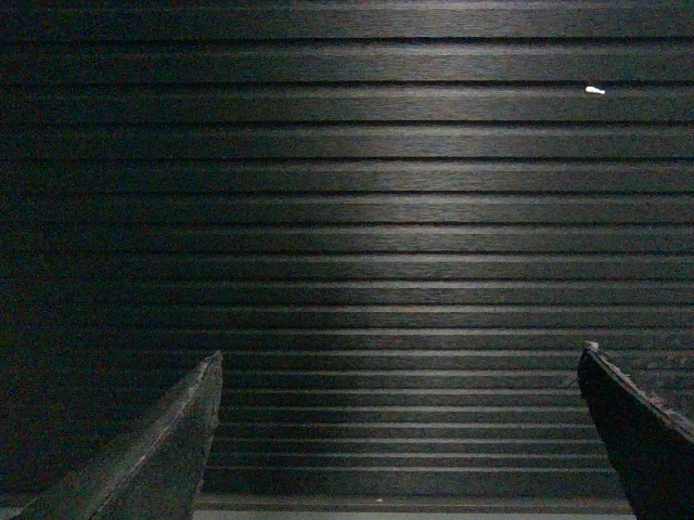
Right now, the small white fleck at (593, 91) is 0.238m from the gripper tips.
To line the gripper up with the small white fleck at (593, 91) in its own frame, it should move 0.127m right and 0.033m up.
